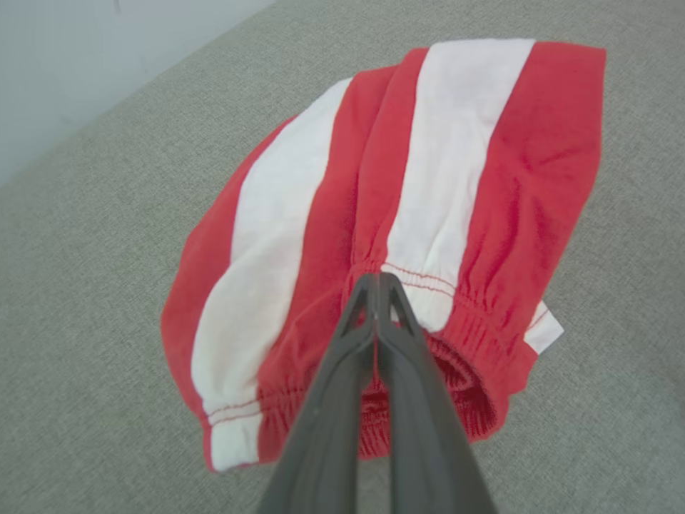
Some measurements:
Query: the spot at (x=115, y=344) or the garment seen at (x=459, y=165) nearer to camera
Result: the garment seen at (x=459, y=165)
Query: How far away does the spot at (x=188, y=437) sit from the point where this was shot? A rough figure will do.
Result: about 15 cm
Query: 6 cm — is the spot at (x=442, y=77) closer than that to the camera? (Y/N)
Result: N
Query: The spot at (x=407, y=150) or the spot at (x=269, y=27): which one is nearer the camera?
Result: the spot at (x=407, y=150)
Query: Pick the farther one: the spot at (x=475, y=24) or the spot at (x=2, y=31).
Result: the spot at (x=2, y=31)
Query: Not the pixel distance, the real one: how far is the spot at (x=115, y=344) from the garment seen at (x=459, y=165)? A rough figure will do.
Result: about 18 cm
